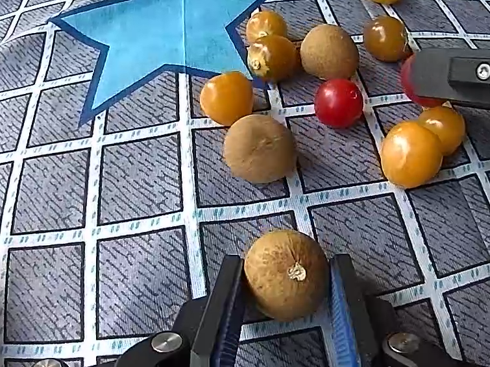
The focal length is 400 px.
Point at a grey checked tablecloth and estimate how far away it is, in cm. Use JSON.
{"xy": [479, 238], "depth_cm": 14.0}
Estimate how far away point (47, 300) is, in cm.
11.8
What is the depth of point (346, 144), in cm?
16.1
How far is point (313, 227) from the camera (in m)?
0.140
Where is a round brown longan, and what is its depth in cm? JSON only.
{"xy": [285, 281], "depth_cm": 10.6}
